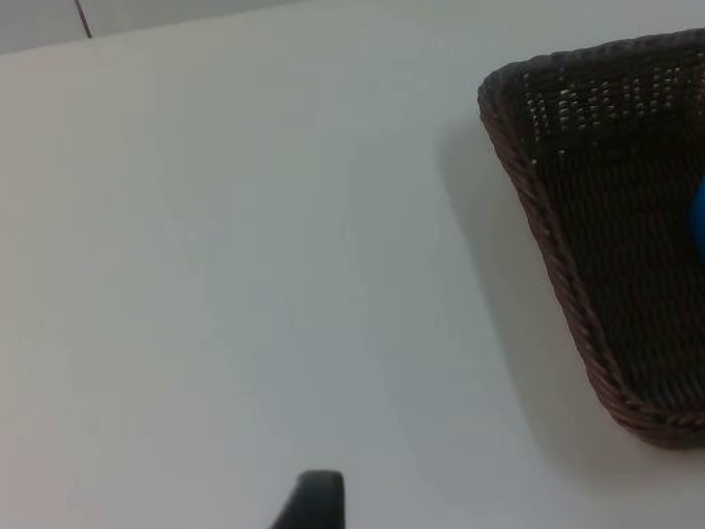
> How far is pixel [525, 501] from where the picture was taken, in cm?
39.9 cm
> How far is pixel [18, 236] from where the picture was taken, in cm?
55.7 cm
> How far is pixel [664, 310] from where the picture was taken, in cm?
47.1 cm
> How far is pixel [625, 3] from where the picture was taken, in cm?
71.4 cm
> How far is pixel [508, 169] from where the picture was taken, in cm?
48.9 cm
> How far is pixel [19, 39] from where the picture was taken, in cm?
71.2 cm
